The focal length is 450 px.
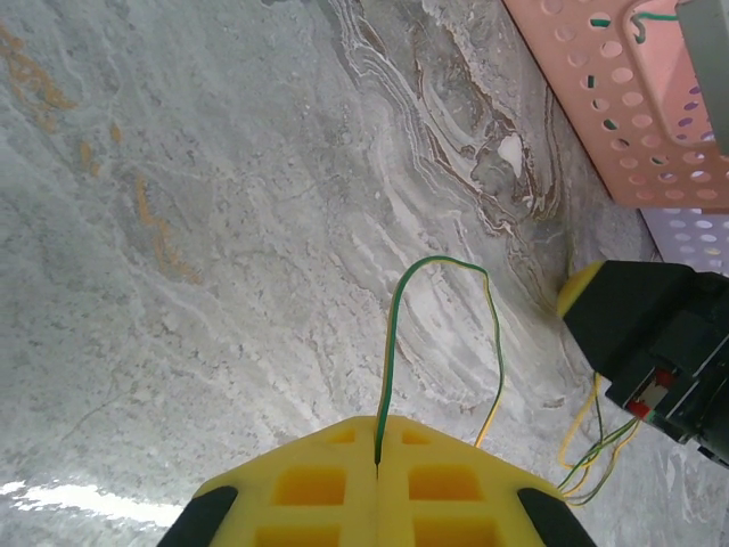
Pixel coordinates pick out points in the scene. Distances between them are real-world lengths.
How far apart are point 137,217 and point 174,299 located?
0.081 ft

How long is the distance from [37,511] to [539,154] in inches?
9.66

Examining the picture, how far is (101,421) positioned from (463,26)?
0.199 meters

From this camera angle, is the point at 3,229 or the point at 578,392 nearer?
the point at 3,229

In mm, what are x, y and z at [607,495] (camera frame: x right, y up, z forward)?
(172, -160, 320)

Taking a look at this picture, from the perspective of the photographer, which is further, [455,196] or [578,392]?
[578,392]

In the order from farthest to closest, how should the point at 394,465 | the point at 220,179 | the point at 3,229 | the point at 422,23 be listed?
the point at 422,23 → the point at 220,179 → the point at 3,229 → the point at 394,465

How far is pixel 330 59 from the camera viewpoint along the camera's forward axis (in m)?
0.153

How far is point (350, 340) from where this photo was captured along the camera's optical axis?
0.167 meters

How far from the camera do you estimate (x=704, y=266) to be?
323 millimetres

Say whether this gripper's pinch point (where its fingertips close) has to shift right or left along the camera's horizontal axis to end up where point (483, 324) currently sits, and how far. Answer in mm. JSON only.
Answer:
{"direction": "right", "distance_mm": 53}

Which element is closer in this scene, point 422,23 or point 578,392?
point 422,23

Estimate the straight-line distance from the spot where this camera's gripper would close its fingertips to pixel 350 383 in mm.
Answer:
76

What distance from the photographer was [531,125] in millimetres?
229

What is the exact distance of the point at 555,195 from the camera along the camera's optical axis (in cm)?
24.8

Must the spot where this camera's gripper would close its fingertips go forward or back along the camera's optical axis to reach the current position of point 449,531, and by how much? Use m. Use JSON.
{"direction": "back", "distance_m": 0.034}

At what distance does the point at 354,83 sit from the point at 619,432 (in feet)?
1.010

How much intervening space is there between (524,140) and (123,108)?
18.2 centimetres

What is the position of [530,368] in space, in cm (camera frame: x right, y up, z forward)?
(8.8, -5.2, 24.5)

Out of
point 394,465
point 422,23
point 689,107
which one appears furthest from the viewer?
point 689,107

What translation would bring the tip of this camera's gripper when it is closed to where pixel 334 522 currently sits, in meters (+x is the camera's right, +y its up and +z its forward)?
(-0.006, 0.003, -0.036)

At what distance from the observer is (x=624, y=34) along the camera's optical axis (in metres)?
0.184

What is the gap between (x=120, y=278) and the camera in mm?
118

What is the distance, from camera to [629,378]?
0.176 m

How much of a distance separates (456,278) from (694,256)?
0.231 metres

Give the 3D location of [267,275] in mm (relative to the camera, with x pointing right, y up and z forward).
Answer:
(-33, 0, 145)

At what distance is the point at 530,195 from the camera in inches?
9.15
